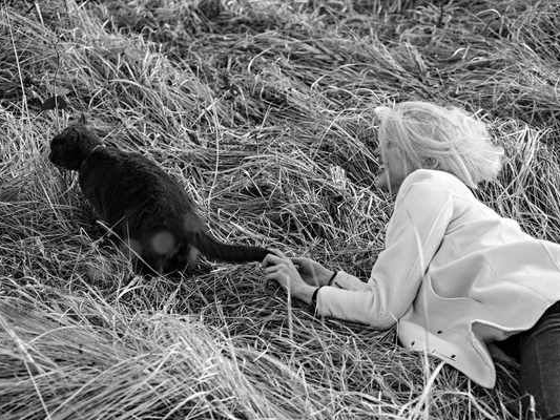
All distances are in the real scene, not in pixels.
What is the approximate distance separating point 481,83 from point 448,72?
309mm

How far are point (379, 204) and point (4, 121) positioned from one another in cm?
193

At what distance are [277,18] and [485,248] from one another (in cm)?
326

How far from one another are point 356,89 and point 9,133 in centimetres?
186

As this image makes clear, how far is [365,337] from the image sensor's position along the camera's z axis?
2887mm

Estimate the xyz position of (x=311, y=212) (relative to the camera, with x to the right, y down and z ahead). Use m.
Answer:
(0.14, 0.01, 3.70)

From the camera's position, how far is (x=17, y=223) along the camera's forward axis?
352 cm

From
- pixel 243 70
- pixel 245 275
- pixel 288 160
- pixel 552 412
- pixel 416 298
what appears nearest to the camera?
pixel 552 412

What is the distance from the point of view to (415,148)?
9.19 ft

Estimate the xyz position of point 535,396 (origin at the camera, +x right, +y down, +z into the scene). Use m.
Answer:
(0.71, 0.52, 2.29)

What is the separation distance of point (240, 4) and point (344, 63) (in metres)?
1.05

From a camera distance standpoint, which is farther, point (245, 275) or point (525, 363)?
point (245, 275)

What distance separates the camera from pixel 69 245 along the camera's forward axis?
3.46 meters

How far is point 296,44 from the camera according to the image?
5.12 metres

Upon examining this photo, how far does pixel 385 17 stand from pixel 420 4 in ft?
1.18

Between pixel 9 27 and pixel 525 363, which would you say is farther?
pixel 9 27

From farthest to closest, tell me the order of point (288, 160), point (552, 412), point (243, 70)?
point (243, 70) → point (288, 160) → point (552, 412)

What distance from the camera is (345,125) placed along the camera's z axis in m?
4.25

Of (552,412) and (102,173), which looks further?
(102,173)

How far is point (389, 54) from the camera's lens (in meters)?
5.02

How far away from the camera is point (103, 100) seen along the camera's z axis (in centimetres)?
434

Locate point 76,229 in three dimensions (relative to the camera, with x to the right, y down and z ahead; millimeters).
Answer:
(-881, 84, 3566)

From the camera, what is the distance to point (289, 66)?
4.87 m
